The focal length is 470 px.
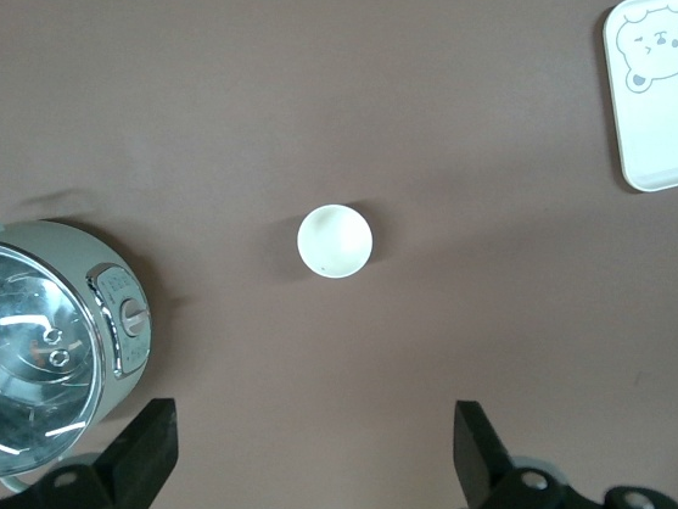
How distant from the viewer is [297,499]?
24.90 inches

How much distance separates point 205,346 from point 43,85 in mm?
360

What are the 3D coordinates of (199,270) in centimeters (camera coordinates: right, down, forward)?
(-17.1, 2.0, 58.0)

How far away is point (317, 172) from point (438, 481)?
438 millimetres

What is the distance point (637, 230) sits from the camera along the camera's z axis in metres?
0.58

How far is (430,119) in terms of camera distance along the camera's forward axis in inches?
21.87

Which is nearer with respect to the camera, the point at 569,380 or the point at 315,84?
the point at 315,84

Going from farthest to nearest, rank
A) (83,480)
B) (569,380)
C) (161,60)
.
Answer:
(569,380) > (161,60) > (83,480)

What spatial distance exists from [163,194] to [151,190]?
0.01 metres

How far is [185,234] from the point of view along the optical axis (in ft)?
1.88

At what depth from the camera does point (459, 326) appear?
1.958ft

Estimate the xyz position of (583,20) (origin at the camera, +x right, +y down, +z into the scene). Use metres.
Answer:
(0.287, -0.275, 0.541)

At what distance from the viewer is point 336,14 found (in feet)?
1.75

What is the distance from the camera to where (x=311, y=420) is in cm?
61.4

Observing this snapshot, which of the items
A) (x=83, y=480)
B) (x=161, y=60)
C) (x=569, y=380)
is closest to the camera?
(x=83, y=480)

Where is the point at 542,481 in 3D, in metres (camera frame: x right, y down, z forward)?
(0.045, 0.050, 0.104)

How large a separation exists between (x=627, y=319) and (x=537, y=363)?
12.9cm

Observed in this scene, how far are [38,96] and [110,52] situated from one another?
99 millimetres

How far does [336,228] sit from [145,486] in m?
0.39

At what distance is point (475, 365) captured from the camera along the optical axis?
0.60 metres

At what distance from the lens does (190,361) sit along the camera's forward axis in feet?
1.96

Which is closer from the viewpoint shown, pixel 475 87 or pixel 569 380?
pixel 475 87

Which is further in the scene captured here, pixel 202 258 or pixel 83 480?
pixel 202 258
